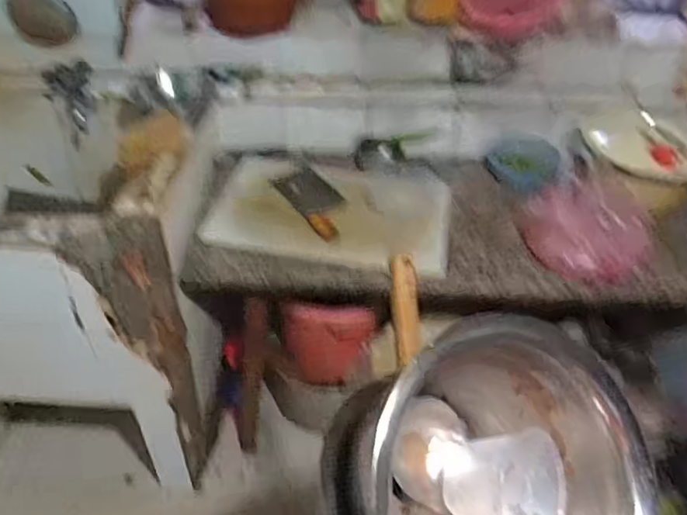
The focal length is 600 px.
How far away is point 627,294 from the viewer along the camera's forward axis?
3.640ft

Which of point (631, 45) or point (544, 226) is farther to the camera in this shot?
point (631, 45)

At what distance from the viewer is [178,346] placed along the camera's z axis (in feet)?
3.783

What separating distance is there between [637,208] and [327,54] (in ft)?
2.416

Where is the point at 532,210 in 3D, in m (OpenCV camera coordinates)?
(0.368, -0.092, 1.175)

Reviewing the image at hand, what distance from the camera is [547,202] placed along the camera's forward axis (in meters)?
1.152

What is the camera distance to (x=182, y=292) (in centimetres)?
112.9

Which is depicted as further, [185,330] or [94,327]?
[185,330]

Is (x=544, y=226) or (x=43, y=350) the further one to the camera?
(x=43, y=350)

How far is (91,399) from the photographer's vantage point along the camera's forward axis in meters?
1.419

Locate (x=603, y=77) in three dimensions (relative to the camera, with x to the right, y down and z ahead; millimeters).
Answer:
(585, -407, 1360)

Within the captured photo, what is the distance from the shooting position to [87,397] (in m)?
1.417

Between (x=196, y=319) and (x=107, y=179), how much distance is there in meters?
0.457

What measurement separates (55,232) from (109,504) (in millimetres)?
739

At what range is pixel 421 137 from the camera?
137.9cm

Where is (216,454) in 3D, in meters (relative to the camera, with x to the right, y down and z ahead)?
(-0.324, 0.502, 1.508)

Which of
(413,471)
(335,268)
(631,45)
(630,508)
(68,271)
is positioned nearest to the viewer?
(630,508)

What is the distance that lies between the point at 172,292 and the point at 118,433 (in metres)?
0.551

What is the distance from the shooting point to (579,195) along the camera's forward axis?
109.9 cm

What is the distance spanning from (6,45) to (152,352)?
2.720 ft

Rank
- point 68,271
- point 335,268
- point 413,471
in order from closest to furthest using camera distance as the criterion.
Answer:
point 413,471, point 68,271, point 335,268

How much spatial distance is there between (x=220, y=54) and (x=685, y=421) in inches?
52.49

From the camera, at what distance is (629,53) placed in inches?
52.07
